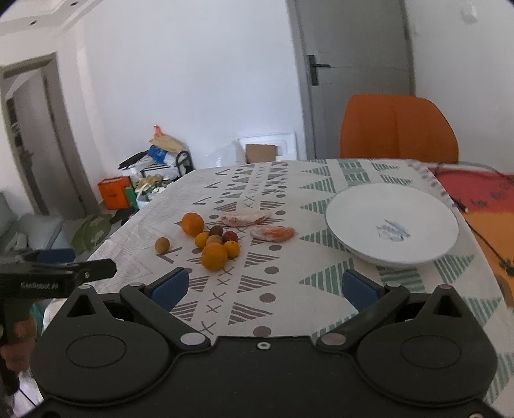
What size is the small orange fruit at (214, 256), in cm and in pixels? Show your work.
Physical span ≈ 3.9 cm
Opposite edges: (214, 242), (214, 271)
Apparent span = 271 - 242 = 29 px
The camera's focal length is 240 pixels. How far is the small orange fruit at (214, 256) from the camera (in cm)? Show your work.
Depth = focal length * physical span / apparent span = 240 * 3.9 / 29 = 32.3 cm
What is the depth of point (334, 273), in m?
0.28
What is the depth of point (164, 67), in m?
1.62
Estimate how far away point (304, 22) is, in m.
1.27
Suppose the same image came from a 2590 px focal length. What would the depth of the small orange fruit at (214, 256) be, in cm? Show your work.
Depth = focal length * physical span / apparent span = 2590 * 3.9 / 29 = 348.3 cm
